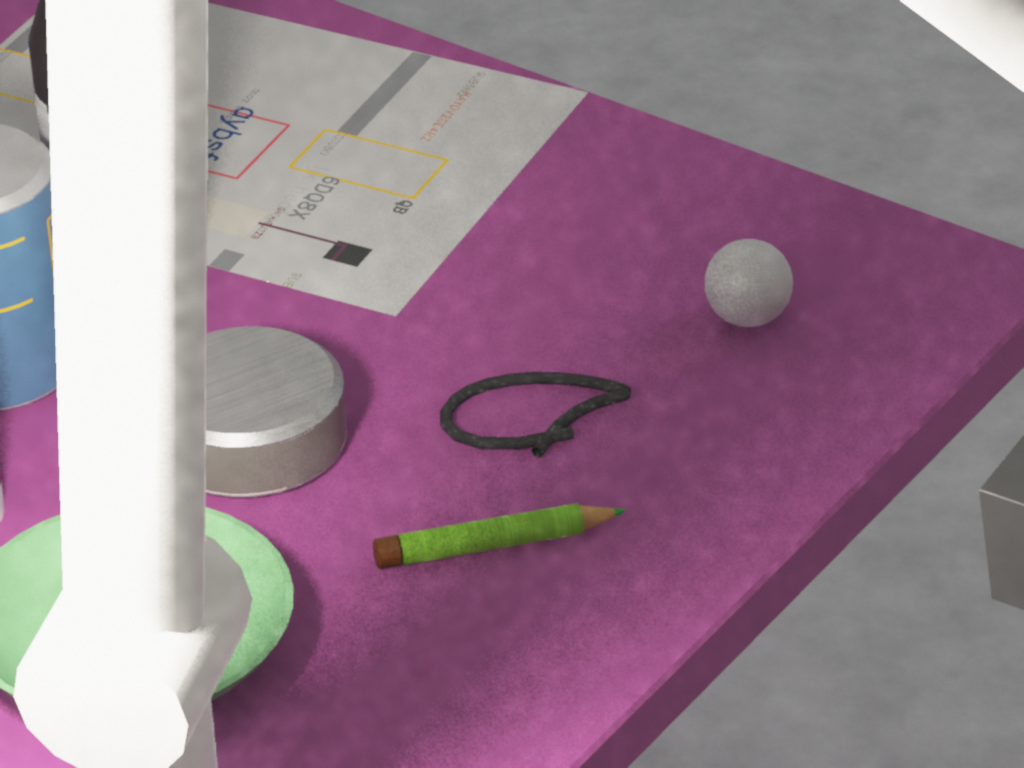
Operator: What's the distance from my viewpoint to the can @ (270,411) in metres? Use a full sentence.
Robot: The image puts the can @ (270,411) at a depth of 1.4 meters.
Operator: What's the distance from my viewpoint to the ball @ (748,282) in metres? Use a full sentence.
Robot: The image puts the ball @ (748,282) at a depth of 1.5 meters.
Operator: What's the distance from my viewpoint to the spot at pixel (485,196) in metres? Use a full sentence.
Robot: The image puts the spot at pixel (485,196) at a depth of 1.6 meters.
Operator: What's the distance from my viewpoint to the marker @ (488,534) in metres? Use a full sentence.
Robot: The image puts the marker @ (488,534) at a depth of 1.4 meters.
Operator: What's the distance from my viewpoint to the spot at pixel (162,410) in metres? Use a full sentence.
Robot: The image puts the spot at pixel (162,410) at a depth of 1.1 meters.
